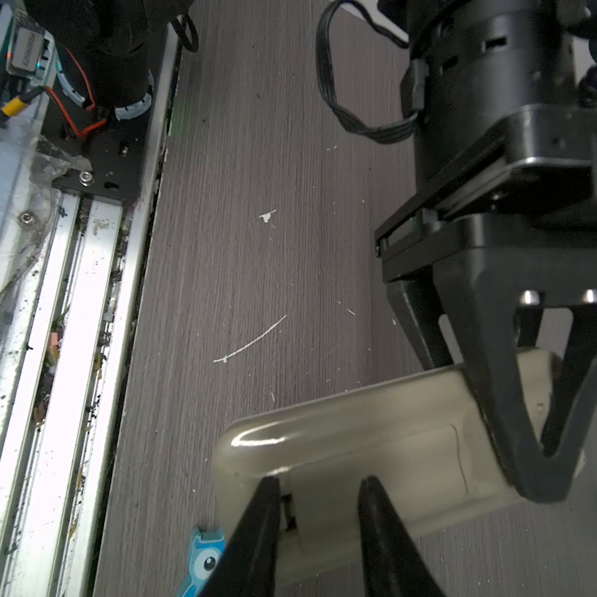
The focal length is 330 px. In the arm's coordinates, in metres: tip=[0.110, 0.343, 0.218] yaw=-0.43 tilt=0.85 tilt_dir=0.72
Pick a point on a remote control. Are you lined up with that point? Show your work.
Remote control: at (357, 439)
Where the gripper would land if lowered vertically: (312, 490)
Gap right in the image: about 0.013 m
Gap up in the image: about 0.013 m
Image right, in the arm's axes = (cos(yaw), sin(yaw)) = (cos(-0.43), sin(-0.43)) = (0.909, -0.417)
Image up, in the arm's axes = (-sin(yaw), cos(yaw)) = (0.417, 0.909)
Move = gap right * image right + gap up * image up = 0.013 * (0.909, -0.417) + 0.013 * (0.417, 0.909) = (0.017, 0.006) m
New position = tip + move = (0.110, 0.343) + (0.017, 0.006) = (0.127, 0.349) m
Distance to move = sqrt(0.017^2 + 0.006^2) = 0.018 m
Lined up (within 0.02 m)? 0.018 < 0.02, so yes
